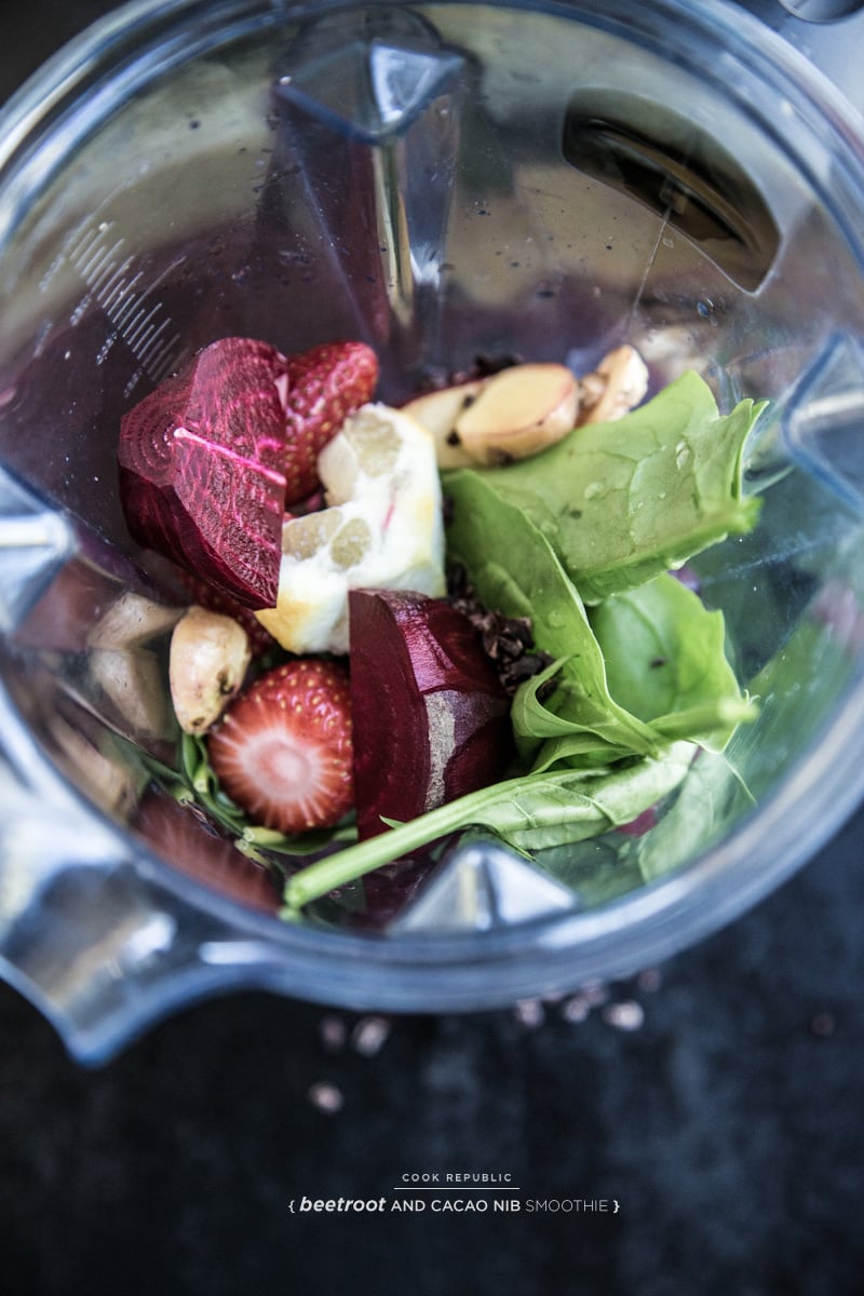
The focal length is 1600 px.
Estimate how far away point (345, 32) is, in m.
0.295
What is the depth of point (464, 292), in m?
0.340
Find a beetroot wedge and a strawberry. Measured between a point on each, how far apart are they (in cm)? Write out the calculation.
Beetroot wedge: at (212, 469), depth ~ 28.8 cm
Strawberry: at (289, 746), depth ~ 30.8 cm
Offset across the image ~ 5.2 cm
Depth offset = 30.8 - 28.8 = 2.0 cm
Distance = sqrt(offset across the image**2 + depth offset**2) = sqrt(5.2**2 + 2.0**2) = 5.6 cm
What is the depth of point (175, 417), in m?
0.285
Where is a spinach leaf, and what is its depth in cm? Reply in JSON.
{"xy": [508, 817], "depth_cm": 28.6}
